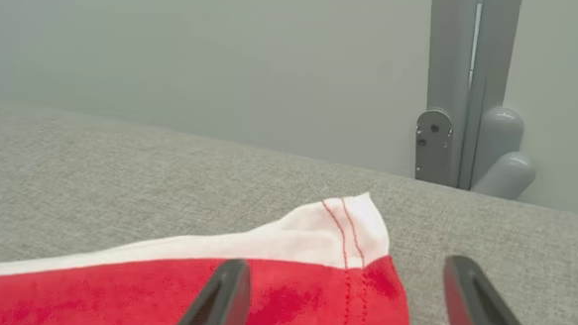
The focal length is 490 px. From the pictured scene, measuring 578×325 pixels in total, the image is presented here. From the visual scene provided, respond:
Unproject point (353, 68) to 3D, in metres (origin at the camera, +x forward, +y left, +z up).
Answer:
(0.455, -0.059, 0.083)

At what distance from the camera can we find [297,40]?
0.463 m

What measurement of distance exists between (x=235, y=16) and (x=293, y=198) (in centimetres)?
32.1

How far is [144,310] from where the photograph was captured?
14.0 cm

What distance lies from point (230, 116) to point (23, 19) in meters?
0.286

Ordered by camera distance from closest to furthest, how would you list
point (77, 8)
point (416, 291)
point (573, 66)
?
point (416, 291) → point (573, 66) → point (77, 8)

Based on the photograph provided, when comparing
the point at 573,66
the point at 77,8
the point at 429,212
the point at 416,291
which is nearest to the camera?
the point at 416,291

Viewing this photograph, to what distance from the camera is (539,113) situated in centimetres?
41.9

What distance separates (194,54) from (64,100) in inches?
9.88

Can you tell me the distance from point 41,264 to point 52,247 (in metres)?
0.010

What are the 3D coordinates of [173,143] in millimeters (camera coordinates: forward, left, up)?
(255, 58, 9)

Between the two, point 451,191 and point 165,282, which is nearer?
point 165,282

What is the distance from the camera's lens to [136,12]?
54.0 centimetres

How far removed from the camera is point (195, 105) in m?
0.575

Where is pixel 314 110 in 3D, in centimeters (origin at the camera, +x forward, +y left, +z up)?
(50.1, -2.6, 5.1)

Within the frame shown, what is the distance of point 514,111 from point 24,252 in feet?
1.298

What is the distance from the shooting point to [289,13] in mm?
452

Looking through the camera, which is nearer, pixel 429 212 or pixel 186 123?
pixel 429 212

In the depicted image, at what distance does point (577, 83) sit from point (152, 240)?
0.365m

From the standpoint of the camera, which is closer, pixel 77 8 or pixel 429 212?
pixel 429 212

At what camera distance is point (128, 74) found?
1.963ft

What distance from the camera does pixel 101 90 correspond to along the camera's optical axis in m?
0.639

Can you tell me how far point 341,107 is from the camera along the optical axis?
1.586 ft
